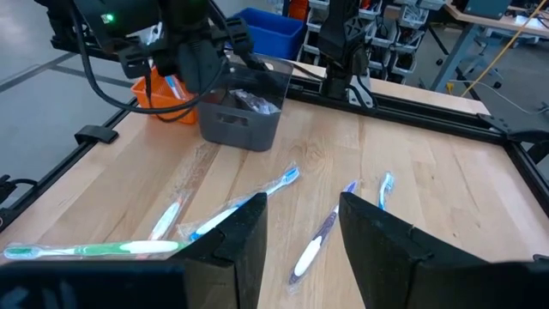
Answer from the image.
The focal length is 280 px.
Question: What distance separates the grey bin at column 240, row 116 from the camera, in centimetres? No need to be exact.
Answer: 41

Question: Estimate how far the grey bin at column 240, row 116 sits to the left or right of the gripper tips. In centimetres, please. No need to be exact.
Answer: 6 to the left

